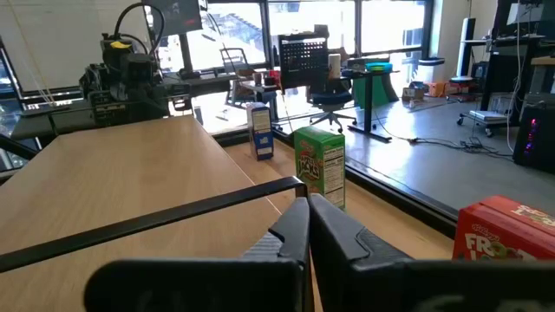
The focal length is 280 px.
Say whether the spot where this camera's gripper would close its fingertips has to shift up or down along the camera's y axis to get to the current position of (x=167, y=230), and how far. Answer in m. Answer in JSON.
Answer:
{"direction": "down", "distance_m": 0.024}

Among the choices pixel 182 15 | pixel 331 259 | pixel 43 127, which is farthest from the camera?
pixel 182 15

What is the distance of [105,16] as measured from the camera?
2546 millimetres

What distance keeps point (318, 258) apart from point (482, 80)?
5900mm

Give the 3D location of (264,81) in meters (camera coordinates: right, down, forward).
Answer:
(-0.194, -0.775, 2.911)

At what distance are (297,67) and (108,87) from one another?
228.1 centimetres

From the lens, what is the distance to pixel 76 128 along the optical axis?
99.1cm

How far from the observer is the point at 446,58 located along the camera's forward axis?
16.709ft

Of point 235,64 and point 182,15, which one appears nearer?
point 182,15

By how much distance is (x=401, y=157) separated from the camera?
2.882 metres

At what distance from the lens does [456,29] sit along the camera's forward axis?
4.859 metres

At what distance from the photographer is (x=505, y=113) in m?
3.366

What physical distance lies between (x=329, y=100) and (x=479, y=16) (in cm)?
297.3

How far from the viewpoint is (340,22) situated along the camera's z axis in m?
4.091

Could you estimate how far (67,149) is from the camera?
0.338 metres

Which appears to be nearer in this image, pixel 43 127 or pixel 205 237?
pixel 205 237

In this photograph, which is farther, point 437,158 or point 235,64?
point 235,64

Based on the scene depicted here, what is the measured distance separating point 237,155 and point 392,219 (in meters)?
0.429

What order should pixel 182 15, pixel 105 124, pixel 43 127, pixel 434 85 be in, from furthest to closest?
pixel 434 85 > pixel 182 15 > pixel 43 127 > pixel 105 124

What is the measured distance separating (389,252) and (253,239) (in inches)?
3.96

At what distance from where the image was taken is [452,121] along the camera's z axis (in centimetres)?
383.2

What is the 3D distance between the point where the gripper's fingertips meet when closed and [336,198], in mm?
324

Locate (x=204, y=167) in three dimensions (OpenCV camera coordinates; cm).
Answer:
(-7.0, 1.0, 24.9)

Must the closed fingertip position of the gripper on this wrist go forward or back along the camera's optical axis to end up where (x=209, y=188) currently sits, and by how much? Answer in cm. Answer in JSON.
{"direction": "forward", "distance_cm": 9.9}

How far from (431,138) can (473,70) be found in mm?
2686

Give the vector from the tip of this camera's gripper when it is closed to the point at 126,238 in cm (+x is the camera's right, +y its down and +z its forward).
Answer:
(-9.8, 2.7, 4.6)

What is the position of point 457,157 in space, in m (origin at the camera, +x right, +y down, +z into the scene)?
(1.714, 0.004, 2.747)
